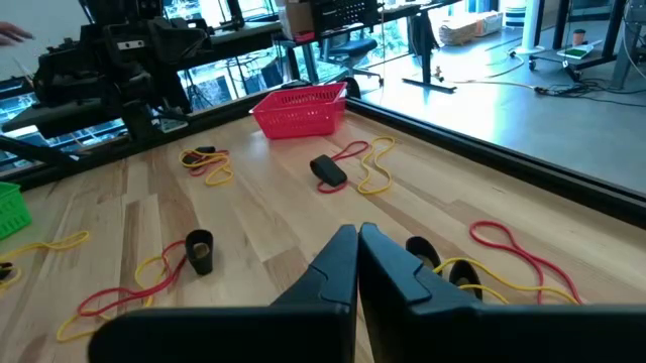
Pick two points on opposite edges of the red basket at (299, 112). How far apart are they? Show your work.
Actual size: about 15.1 cm
Opposite edges: (255, 118), (344, 107)
Size in the image = sqrt((344 - 255)^2 + (118 - 107)^2) = 90 px
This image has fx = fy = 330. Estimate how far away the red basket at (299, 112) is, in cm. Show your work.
Depth = focal length * actual size / size in the image = 330 * 15.1 / 90 = 55.4 cm
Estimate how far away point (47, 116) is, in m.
0.842
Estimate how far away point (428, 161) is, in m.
0.414
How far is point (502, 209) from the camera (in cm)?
31.5
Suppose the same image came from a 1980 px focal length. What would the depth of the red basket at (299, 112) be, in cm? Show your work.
Depth = focal length * actual size / size in the image = 1980 * 15.1 / 90 = 332.2 cm
